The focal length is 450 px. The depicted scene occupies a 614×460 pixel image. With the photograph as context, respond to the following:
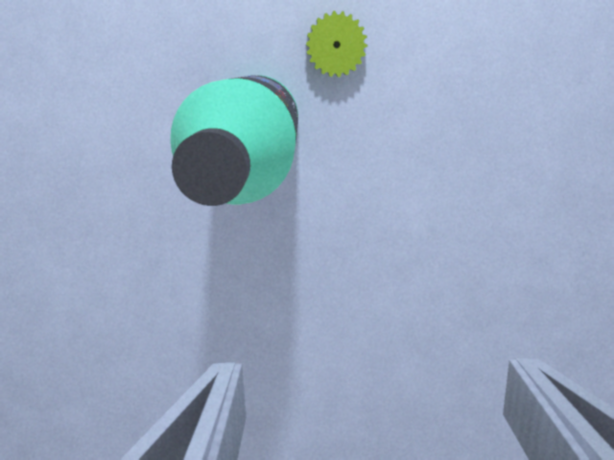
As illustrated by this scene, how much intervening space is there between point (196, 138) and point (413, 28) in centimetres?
24.7

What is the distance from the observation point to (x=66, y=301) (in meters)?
0.430

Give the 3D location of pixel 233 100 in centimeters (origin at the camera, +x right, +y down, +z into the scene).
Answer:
(-3.5, -6.1, 21.5)

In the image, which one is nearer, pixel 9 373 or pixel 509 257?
pixel 509 257

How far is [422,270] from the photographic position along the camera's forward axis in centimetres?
42.1

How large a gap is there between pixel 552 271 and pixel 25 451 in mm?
573

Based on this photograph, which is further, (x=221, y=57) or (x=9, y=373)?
(x=9, y=373)

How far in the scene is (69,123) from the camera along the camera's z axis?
0.375 meters

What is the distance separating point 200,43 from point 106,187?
146 mm

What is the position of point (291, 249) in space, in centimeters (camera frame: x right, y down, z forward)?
(-1.4, 1.8, 41.3)

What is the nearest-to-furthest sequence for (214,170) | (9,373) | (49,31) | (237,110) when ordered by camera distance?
(214,170), (237,110), (49,31), (9,373)

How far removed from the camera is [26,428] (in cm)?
48.1

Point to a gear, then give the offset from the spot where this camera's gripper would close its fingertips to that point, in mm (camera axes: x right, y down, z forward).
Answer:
(341, 34), offset (12, -175, 248)

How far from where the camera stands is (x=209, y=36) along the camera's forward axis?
353mm

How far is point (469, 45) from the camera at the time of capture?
0.356 metres

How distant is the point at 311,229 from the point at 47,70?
0.249 meters

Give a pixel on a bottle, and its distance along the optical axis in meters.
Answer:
(221, 153), 0.179 meters

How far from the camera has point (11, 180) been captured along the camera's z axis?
0.391 meters

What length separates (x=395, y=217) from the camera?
1.323 ft
